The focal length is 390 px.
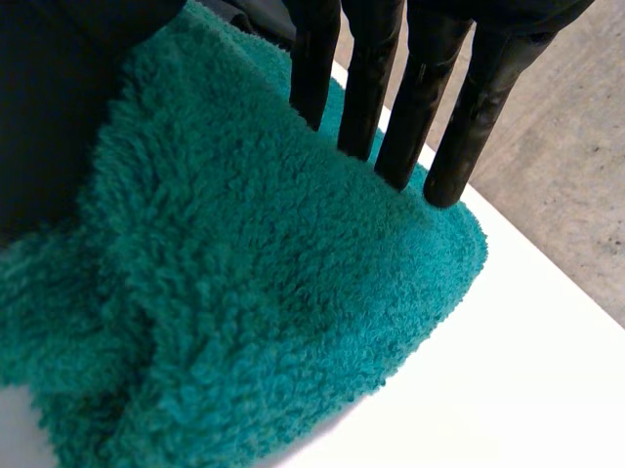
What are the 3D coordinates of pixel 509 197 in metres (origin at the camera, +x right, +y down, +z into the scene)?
(0.319, -0.053, 0.610)

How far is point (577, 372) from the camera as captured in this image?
263 millimetres

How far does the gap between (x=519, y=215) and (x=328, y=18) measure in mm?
581

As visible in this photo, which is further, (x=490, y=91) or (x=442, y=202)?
(x=442, y=202)

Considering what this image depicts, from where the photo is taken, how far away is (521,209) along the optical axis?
600 millimetres

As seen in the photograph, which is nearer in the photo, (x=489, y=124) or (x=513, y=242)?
(x=489, y=124)

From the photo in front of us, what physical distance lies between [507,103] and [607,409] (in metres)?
0.497

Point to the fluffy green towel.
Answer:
(245,293)

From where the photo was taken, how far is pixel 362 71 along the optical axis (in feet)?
0.426

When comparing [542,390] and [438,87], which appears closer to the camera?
[438,87]

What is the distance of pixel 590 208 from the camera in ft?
1.791

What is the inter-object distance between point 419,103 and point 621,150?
1.846 ft

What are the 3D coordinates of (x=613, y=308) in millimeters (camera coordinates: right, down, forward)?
(426, 109, 533)

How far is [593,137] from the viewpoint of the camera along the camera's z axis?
21.30 inches

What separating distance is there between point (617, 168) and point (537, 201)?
0.345 feet

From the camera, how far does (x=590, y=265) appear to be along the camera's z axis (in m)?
0.548

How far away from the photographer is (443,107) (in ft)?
2.185

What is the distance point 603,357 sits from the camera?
0.333 m
